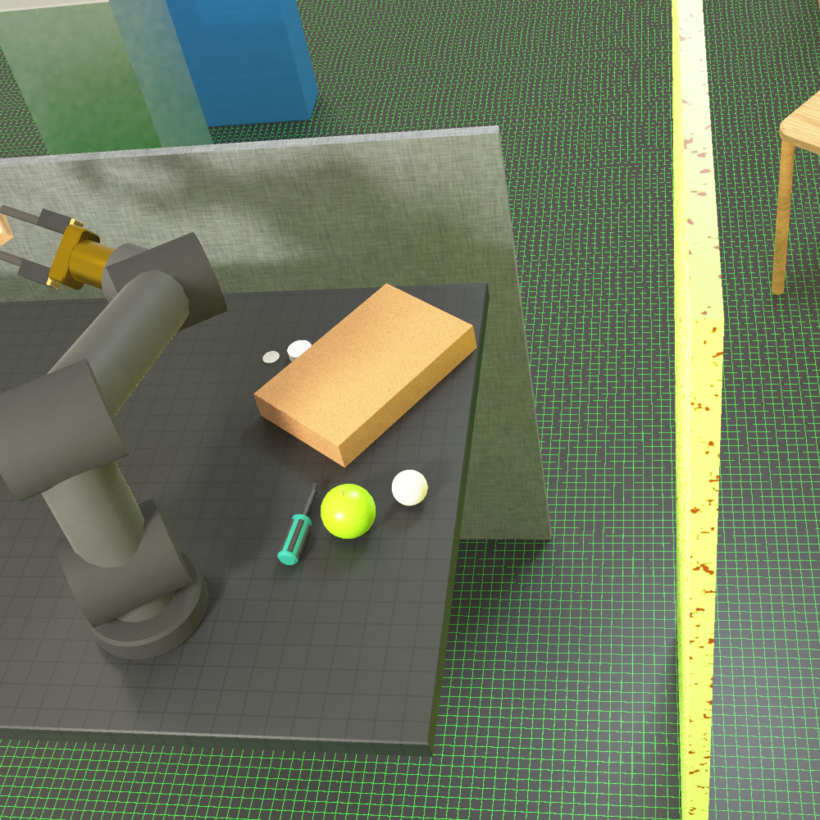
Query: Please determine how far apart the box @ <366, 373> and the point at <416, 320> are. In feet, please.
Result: about 0.4 feet
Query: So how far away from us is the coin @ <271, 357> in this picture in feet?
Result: about 5.5 feet
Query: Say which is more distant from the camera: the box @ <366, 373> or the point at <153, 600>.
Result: the box @ <366, 373>
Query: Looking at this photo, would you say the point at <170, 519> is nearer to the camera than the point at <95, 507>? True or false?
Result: false
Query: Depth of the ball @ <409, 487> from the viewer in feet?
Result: about 4.7 feet
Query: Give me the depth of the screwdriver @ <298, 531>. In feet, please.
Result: about 4.7 feet
